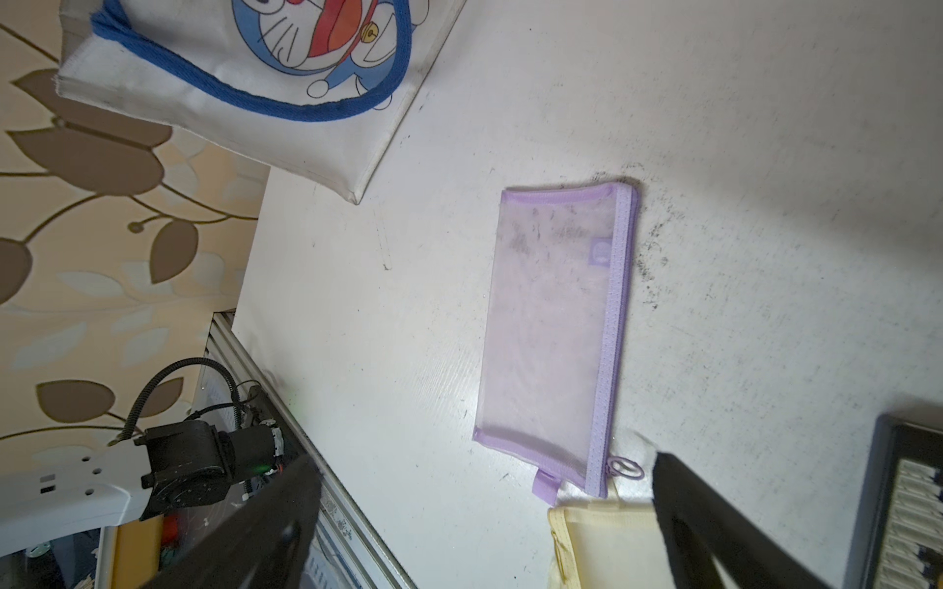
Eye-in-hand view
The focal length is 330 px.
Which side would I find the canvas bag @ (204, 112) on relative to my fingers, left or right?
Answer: left
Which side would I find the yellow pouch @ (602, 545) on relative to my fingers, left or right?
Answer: right
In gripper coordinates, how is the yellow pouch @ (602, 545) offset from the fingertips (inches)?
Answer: 3.5 right, 7.0 down and 3.0 forward
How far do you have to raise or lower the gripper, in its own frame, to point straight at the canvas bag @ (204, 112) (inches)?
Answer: 3.5 up
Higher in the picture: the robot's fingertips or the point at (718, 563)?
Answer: the robot's fingertips
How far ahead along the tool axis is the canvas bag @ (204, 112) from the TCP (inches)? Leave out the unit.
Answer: 9.7
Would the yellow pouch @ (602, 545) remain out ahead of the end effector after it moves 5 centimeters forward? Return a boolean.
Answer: true
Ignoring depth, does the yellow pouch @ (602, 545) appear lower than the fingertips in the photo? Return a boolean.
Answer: true
